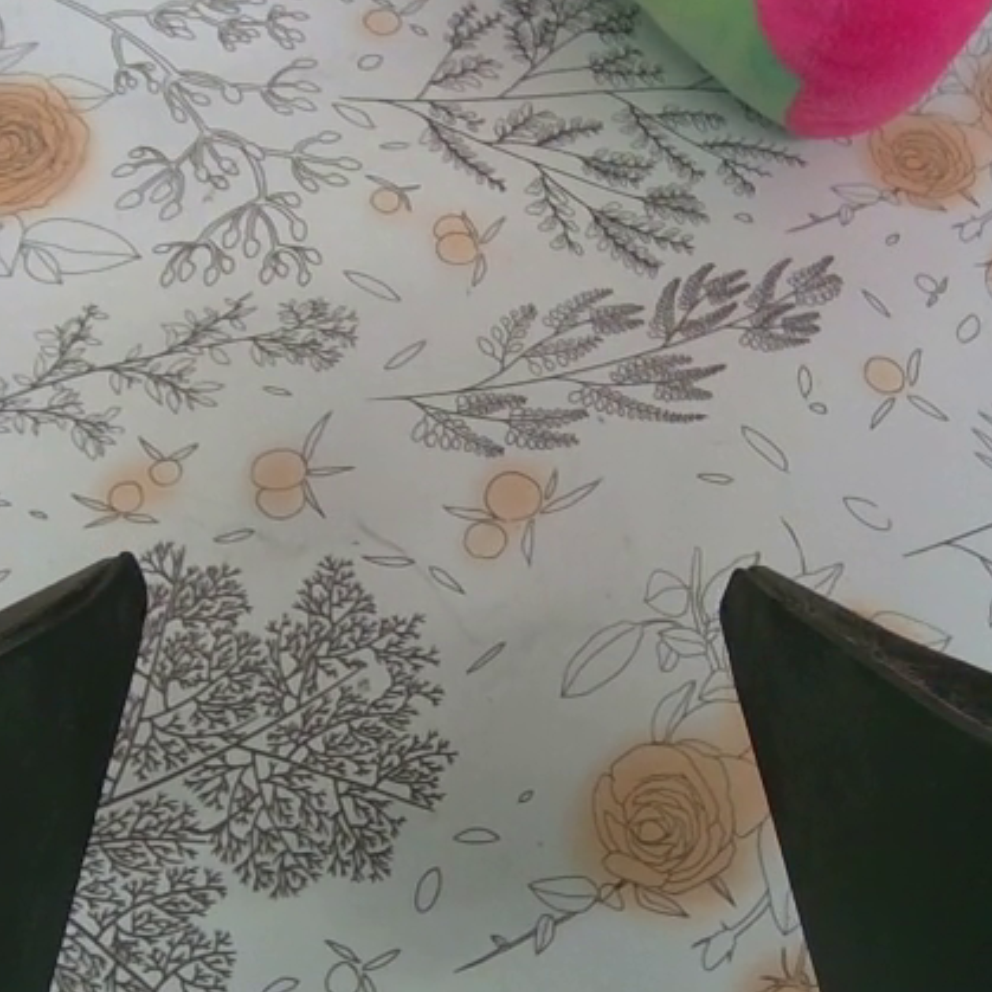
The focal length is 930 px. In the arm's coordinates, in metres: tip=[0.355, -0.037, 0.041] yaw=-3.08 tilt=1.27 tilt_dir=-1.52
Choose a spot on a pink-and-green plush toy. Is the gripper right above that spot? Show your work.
Pink-and-green plush toy: at (815, 1)
Where the gripper would land: (423, 632)
Offset right in the picture ≈ 0.068 m
Offset up in the picture ≈ 0.104 m
Picture right, in the arm's axes = (cos(yaw), sin(yaw)) = (cos(-3.08), sin(-3.08)) = (-0.998, -0.062)
Picture up, in the arm's axes = (-sin(yaw), cos(yaw)) = (0.062, -0.998)
Move = offset right × picture right + offset up × picture up = 0.068 × (-0.998, -0.062) + 0.104 × (0.062, -0.998) = (-0.061, -0.108) m
Target = tip + move = (0.355, -0.037) + (-0.061, -0.108) = (0.294, -0.145) m
Distance to move = √((-0.061)² + (-0.108)²) = 0.124 m
Lined up (within 0.02 m)? 0.124 ≥ 0.02, so no
